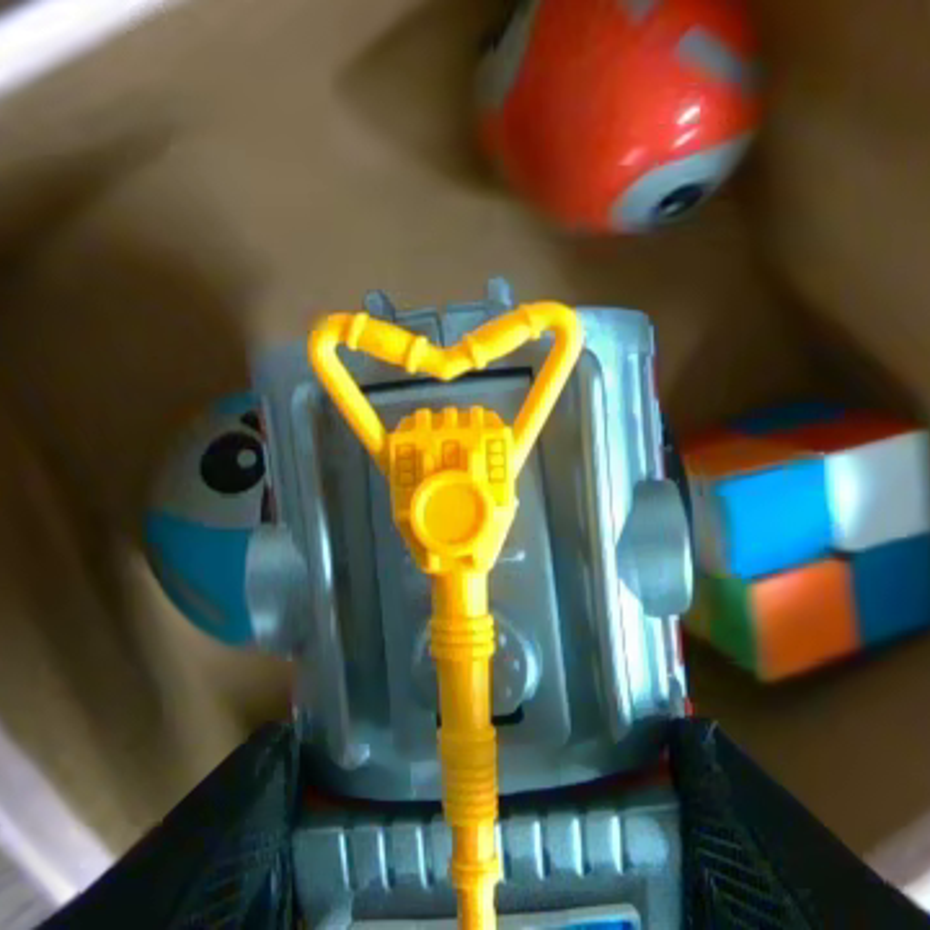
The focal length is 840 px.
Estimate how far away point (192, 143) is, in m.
0.189
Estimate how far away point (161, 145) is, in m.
0.184
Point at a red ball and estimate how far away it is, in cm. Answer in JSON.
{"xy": [616, 91], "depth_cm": 15.5}
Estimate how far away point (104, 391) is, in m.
0.199
